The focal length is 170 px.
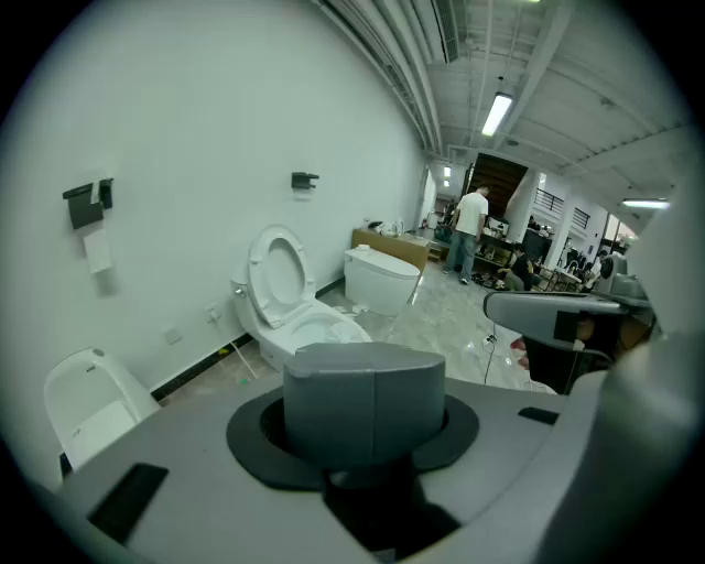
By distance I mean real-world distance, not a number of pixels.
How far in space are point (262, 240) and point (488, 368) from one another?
5.846 feet

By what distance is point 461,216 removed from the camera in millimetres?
2333

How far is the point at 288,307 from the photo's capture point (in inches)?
30.96

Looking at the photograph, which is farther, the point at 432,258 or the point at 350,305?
the point at 432,258

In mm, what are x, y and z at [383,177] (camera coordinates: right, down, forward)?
(462, -1504, 2068)

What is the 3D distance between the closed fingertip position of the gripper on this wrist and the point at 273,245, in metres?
0.744

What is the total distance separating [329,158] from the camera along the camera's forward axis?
1151 millimetres

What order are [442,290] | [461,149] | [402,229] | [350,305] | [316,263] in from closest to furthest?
[316,263], [350,305], [442,290], [402,229], [461,149]

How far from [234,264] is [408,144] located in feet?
11.046

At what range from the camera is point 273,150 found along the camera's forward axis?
0.763m

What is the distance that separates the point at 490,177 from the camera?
2.978m

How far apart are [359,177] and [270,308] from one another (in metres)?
1.599

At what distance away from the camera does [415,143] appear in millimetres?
2718

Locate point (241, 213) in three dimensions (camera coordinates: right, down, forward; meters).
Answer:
(-0.594, -0.395, 0.774)

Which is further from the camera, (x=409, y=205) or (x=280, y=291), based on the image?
(x=409, y=205)

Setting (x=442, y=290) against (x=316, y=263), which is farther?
(x=442, y=290)

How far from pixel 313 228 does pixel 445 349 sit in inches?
58.80

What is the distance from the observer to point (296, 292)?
860mm

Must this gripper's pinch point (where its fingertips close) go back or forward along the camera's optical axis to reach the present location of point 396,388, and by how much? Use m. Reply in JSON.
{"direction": "back", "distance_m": 0.058}

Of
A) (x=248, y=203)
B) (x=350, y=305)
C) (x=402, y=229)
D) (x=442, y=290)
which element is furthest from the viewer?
(x=402, y=229)

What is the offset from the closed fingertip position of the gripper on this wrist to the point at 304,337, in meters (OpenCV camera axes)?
(-0.272, 0.246, 0.801)

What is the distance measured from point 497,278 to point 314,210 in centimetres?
375.9

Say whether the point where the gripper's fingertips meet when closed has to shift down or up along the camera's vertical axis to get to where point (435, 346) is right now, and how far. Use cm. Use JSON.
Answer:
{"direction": "down", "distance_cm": 45.9}

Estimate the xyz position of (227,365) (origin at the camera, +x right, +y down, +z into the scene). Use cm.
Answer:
(-79.7, 51.8, 87.4)

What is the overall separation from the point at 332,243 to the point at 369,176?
3.185 ft

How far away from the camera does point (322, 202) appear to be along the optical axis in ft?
4.191

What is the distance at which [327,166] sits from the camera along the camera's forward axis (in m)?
1.173
